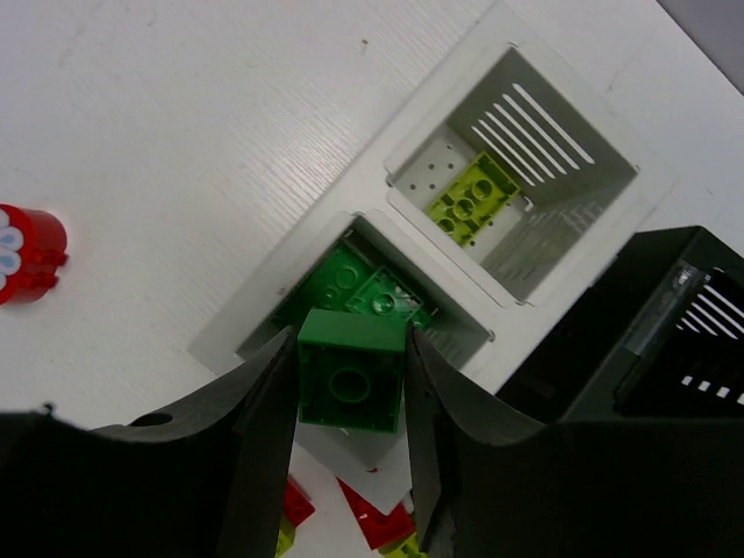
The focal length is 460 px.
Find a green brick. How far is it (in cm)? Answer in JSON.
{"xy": [350, 351], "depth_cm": 13.4}
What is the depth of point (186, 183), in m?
0.301
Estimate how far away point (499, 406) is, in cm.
8.5
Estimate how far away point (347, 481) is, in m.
0.185
